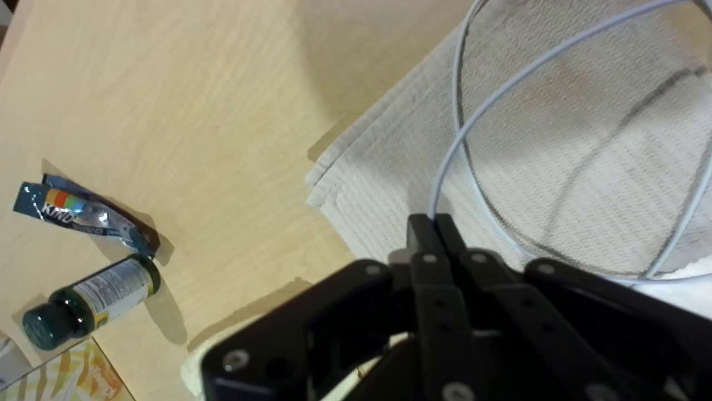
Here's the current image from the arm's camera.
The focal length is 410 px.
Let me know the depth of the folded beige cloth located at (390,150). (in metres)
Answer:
0.270
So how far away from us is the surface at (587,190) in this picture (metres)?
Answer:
0.234
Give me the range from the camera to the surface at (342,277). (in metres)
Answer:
0.116
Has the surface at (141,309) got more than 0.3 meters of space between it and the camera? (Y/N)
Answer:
Y.
